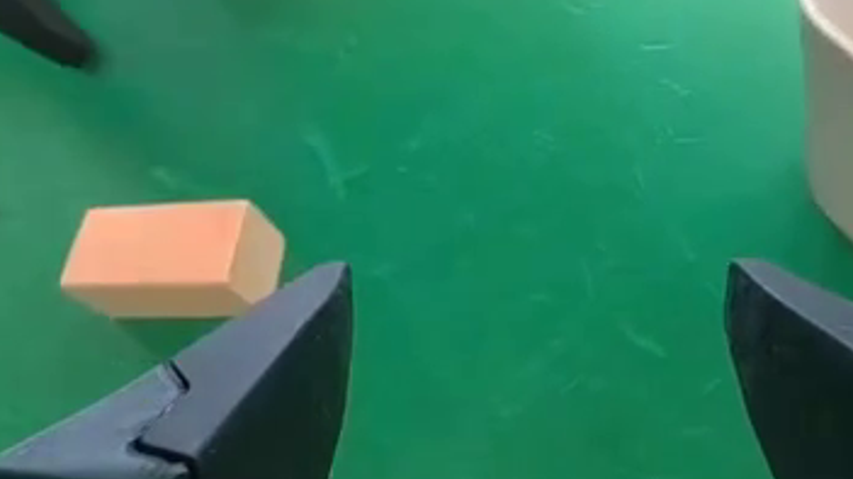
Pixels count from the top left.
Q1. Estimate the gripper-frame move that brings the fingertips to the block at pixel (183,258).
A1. 10.3 centimeters to the left, 5.6 centimeters down, 12.0 centimeters forward

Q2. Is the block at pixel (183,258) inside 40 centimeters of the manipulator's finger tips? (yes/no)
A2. Yes

